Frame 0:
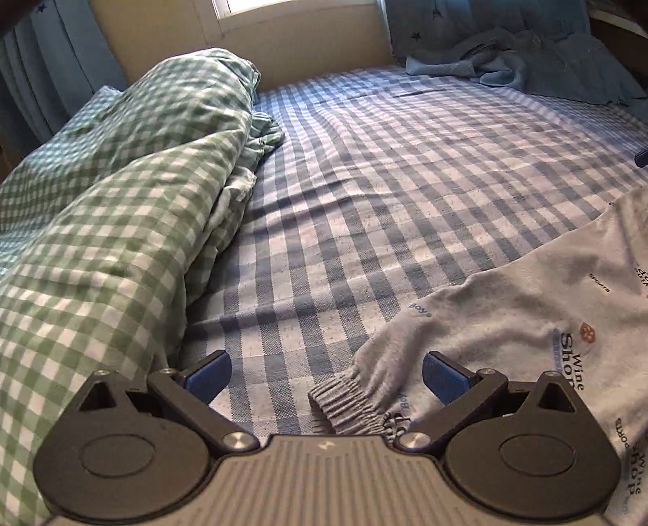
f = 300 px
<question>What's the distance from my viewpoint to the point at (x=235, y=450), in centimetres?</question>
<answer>5.6 cm</answer>
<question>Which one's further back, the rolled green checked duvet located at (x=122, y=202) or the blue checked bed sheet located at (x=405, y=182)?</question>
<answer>The blue checked bed sheet</answer>
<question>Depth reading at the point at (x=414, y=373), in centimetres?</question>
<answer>18.3 cm</answer>
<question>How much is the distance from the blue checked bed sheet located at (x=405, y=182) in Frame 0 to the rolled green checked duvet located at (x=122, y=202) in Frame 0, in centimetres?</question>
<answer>28.6 cm</answer>
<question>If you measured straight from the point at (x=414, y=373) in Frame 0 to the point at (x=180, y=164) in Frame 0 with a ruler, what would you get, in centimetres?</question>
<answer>26.1 cm</answer>
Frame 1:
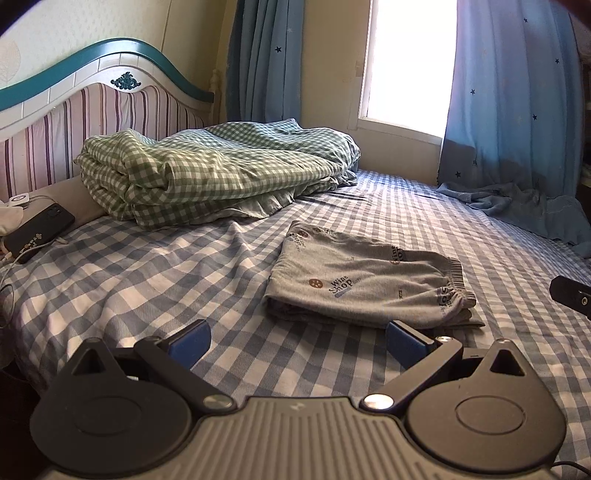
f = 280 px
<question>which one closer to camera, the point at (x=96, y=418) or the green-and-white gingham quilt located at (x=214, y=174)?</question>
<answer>The point at (x=96, y=418)</answer>
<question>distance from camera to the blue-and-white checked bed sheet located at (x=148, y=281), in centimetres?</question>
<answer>32.0 cm</answer>
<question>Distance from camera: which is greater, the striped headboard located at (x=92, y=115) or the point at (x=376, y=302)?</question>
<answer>The striped headboard located at (x=92, y=115)</answer>
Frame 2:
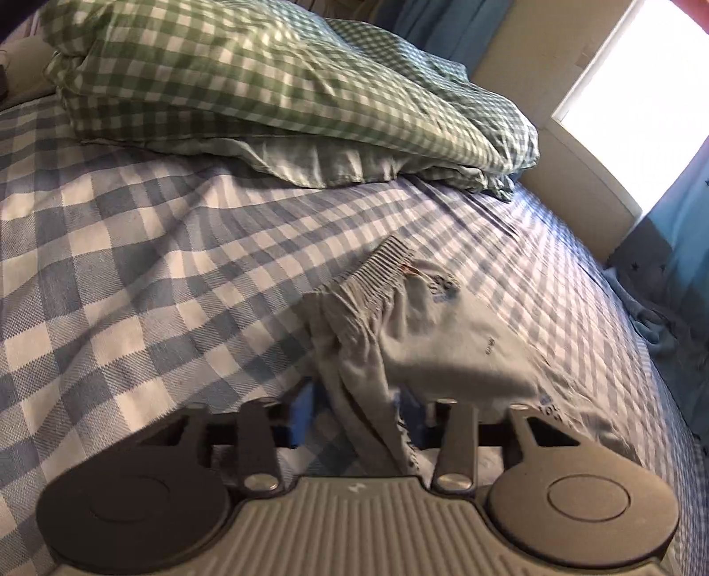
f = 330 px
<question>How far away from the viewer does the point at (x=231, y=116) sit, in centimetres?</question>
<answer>23.3 cm</answer>
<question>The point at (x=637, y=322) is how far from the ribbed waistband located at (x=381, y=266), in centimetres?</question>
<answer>96.5 cm</answer>
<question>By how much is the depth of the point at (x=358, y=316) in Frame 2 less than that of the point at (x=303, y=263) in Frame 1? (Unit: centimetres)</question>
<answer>19.0 cm</answer>
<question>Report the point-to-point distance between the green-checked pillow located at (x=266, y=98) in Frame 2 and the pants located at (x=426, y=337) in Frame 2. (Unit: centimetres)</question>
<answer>22.4 cm</answer>
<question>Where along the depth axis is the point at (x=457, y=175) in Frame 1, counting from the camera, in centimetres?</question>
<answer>134.5 cm</answer>
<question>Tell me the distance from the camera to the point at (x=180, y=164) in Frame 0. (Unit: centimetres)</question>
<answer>23.9 cm</answer>
